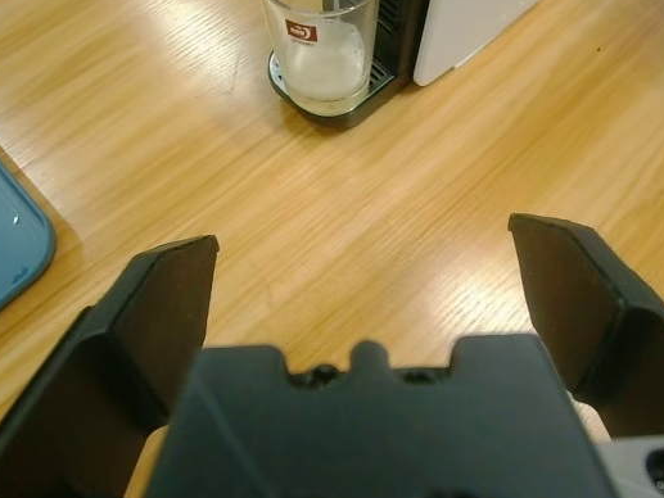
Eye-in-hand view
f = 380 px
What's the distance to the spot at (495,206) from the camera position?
The depth is 29 cm.
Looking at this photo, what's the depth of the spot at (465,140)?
Roughly 31 cm from the viewpoint.
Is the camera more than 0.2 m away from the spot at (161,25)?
Yes
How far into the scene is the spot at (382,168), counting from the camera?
That's 30 cm.
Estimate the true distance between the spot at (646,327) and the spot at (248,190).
27 cm
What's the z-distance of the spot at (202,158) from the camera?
Around 31 cm.
